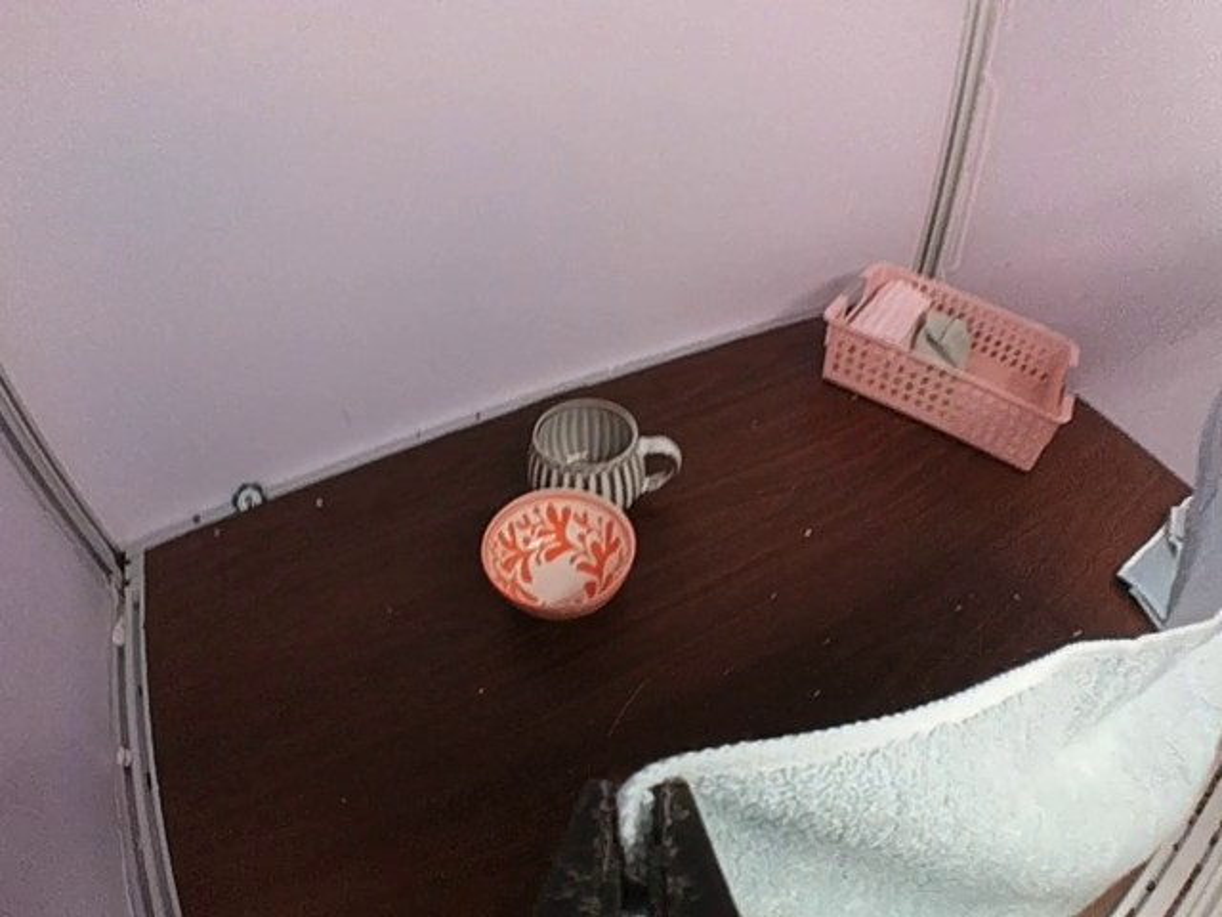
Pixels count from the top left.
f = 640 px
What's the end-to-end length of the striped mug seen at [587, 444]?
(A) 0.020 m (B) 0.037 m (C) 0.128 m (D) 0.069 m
C
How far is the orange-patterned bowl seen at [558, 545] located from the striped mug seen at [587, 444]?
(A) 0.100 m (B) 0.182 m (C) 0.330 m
A
